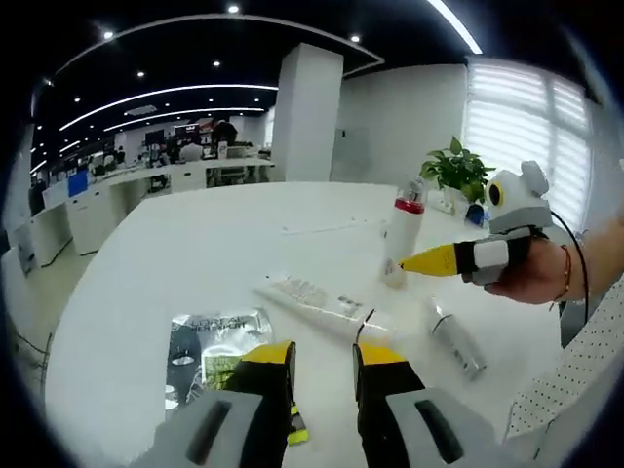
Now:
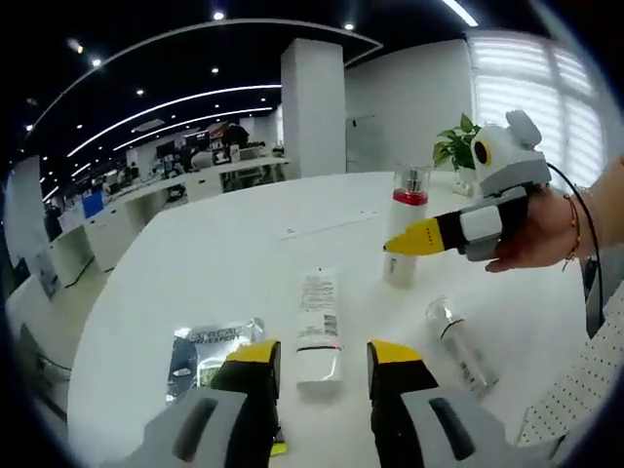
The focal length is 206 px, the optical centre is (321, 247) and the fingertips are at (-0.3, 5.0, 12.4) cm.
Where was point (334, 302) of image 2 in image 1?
[333, 299]
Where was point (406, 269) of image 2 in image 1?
[402, 273]
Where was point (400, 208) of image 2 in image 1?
[400, 221]
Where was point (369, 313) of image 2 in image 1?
[366, 308]
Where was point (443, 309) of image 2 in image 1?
[434, 306]
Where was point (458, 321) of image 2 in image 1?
[448, 316]
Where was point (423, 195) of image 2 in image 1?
[421, 212]
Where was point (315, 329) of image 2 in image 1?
[317, 321]
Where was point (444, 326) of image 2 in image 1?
[436, 320]
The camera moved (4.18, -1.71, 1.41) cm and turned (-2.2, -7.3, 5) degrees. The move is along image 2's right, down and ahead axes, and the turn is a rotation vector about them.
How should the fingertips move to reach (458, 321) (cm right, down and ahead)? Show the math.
In image 1: (448, 316)
Lens distortion: noticeable, but triangulation still works here
Without the rotation = (448, 316) rotated by (2.2, 7.3, -5) degrees = (492, 300)
Parallax in x = 492 − 458 = 34 px
Pixels from centre = 492 − 321 = 171 px
Depth = (focal length × move right − pixels from centre × move ahead) / parallax = (206 × 4.18 − 171 × 1.41) / 34 = (861.08 − 241.11) / 34 = 619.97 / 34 = 18.2 cm
Right of the camera ≈ 15.3 cm
Down from the camera ≈ 8.2 cm
Offset = (right, down, depth) − fingertips = (15.3, 8.2, 18.2) − (-0.3, 5.0, 12.4) = (15.6, 3.2, 5.8) cm
Between the fingers? no
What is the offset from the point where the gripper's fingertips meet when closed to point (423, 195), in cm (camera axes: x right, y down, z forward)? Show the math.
In image 1: (421, 212)
Lens distortion: noticeable, but triangulation still works here
Without the rotation = (421, 212) rotated by (2.2, 7.3, -5) degrees = (453, 190)
Parallax in x = 453 − 423 = 30 px
Pixels from centre = 453 − 321 = 132 px
Depth = (focal length × move right − pixels from centre × move ahead) / parallax = (206 × 4.18 − 132 × 1.41) / 30 = (861.08 − 186.12) / 30 = 674.96 / 30 = 22.5 cm
Right of the camera ≈ 12.5 cm
Down from the camera ≈ -6.3 cm
Offset = (right, down, depth) − fingertips = (12.5, -6.3, 22.5) − (-0.3, 5.0, 12.4) = (12.8, -11.3, 10.1) cm
Between the fingers? no
